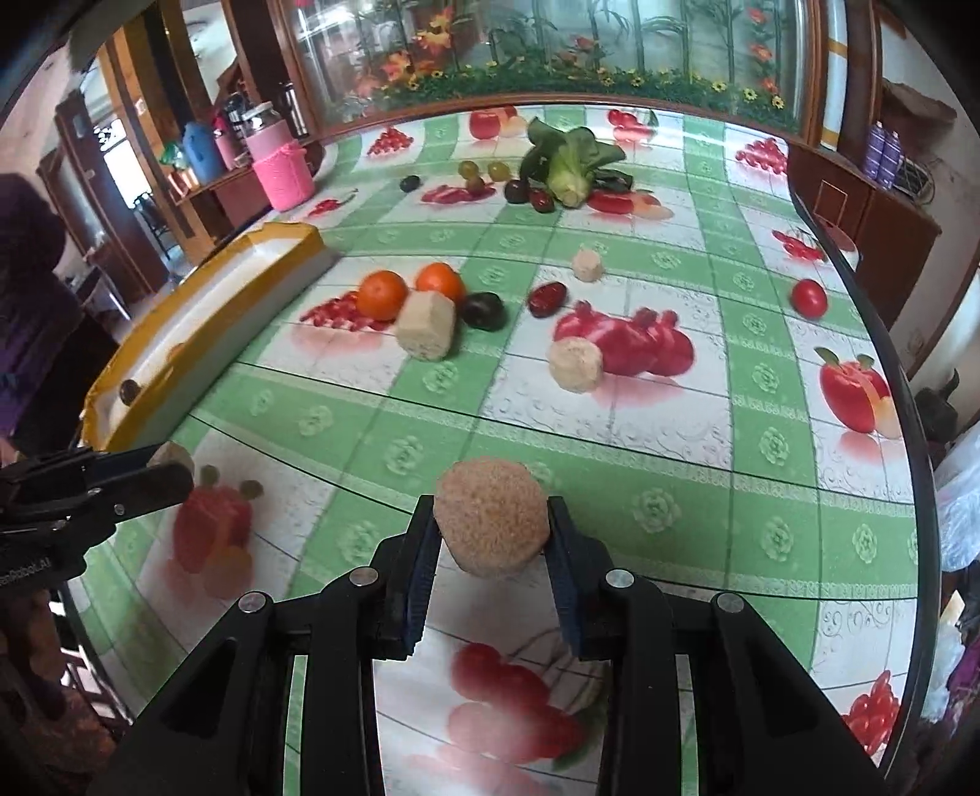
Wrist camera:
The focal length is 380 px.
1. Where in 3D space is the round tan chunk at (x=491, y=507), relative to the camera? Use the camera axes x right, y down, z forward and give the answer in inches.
(0.1, 1.1, 4.0)
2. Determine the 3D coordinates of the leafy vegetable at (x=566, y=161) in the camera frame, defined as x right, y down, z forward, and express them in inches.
(3.1, -9.4, 11.9)
